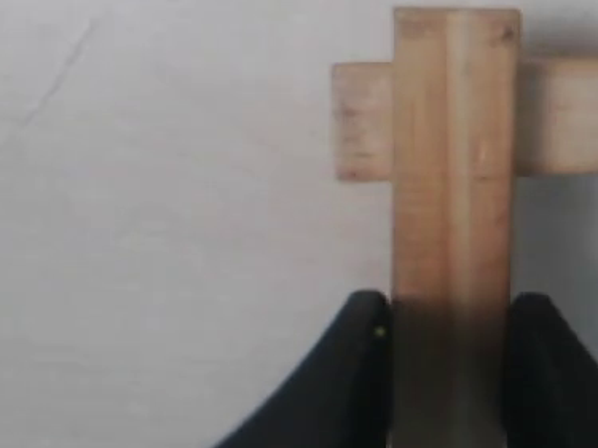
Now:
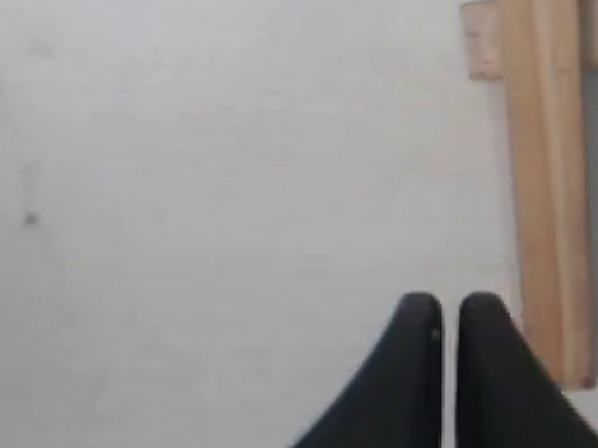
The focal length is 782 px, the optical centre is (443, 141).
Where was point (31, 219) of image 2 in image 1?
out of view
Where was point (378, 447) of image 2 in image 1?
on the gripper
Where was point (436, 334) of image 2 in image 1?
on the gripper
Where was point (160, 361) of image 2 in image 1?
out of view
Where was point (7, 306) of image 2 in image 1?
out of view
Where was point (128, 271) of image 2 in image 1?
out of view
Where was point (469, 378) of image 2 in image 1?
on the gripper
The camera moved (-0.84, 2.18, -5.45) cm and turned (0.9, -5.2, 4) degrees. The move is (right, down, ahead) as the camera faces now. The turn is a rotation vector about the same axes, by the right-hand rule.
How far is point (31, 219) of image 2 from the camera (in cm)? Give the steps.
Match in image 1: out of view, so can't triangulate
Depth by eye ≈ 21.2 cm
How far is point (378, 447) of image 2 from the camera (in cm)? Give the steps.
Match in image 1: it moves with the camera, so can't triangulate
Depth by eye ≈ 7.6 cm
